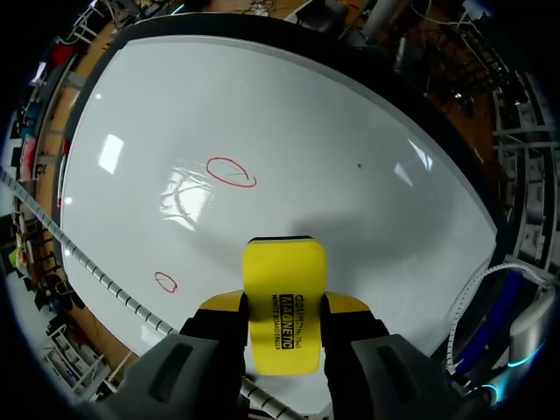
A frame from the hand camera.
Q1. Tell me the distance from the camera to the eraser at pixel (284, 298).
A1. Approximately 91 mm

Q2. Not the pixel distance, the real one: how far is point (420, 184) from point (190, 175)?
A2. Approximately 255 mm

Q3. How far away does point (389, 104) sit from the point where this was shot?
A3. Approximately 159 mm

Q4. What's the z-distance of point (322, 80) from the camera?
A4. Approximately 156 mm

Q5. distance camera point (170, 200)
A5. Approximately 172 mm

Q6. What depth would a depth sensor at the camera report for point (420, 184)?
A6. Approximately 171 mm

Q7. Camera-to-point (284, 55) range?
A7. Approximately 151 mm

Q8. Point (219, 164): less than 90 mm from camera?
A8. No

